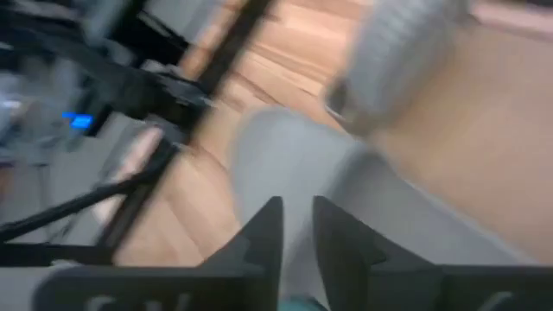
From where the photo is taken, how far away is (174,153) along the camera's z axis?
598 millimetres

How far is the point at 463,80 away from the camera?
0.32 metres

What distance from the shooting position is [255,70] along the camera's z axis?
536 mm

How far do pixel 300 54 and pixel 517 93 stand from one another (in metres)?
0.30

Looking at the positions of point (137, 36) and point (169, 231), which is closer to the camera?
point (169, 231)

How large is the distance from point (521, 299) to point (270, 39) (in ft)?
1.83

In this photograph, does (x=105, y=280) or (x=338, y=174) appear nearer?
(x=105, y=280)

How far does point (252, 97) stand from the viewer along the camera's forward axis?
1.702 feet

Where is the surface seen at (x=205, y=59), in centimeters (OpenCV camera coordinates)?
(-15.7, -22.2, 63.2)

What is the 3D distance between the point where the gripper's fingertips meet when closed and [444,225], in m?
0.08

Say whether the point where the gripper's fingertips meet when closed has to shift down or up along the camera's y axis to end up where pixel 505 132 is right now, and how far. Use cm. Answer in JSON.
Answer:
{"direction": "up", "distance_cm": 4.4}

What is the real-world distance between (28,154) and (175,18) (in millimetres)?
2937

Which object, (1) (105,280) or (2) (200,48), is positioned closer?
(1) (105,280)

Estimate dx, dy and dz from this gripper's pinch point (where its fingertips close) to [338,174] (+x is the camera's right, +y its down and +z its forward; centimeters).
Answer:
(2.4, -0.9, 4.3)

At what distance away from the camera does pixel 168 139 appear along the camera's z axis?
0.59 m

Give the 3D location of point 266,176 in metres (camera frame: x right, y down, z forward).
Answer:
(-0.005, 0.013, 0.186)

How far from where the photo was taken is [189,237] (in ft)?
1.66

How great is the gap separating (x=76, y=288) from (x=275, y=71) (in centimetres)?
50.1

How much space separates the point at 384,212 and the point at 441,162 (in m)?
0.20

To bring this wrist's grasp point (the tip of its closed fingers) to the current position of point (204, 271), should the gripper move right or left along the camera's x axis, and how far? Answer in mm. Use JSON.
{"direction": "left", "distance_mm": 19}

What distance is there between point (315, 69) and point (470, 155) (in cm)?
25.4

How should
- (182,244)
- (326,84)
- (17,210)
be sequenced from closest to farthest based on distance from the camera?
(326,84), (182,244), (17,210)

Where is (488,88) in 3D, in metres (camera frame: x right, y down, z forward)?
(0.235, -0.075, 0.304)

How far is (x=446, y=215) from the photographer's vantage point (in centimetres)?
14.2

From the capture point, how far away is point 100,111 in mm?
782

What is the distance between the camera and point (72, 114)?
2.607ft

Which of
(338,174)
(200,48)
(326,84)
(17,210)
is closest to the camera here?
(338,174)
